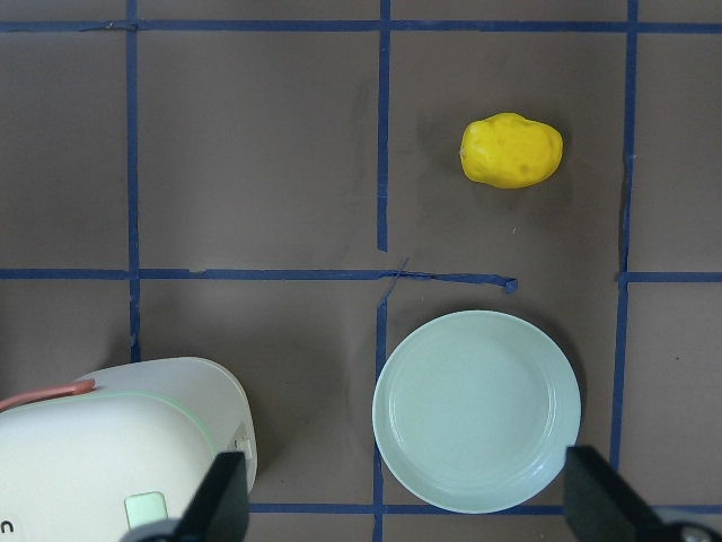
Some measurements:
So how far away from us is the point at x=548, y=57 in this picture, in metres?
0.503 metres
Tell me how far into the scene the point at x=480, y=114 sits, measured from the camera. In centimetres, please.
50.7 centimetres
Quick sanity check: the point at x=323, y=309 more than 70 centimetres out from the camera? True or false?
false
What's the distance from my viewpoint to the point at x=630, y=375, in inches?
20.6 inches
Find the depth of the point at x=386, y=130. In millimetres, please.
509 millimetres
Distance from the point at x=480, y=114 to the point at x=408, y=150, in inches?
3.0 inches
